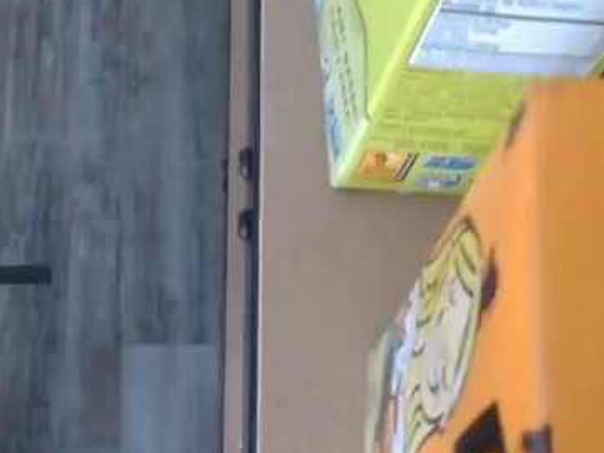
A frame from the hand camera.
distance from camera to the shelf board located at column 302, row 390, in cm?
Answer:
Roughly 26.3 cm
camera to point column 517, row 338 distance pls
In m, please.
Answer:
Roughly 0.126 m
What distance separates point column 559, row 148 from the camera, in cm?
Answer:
Roughly 12.8 cm
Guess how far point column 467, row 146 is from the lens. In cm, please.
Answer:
Roughly 25.8 cm
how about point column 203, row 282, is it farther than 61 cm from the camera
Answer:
Yes
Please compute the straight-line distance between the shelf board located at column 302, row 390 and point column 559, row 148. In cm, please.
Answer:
Roughly 14.8 cm
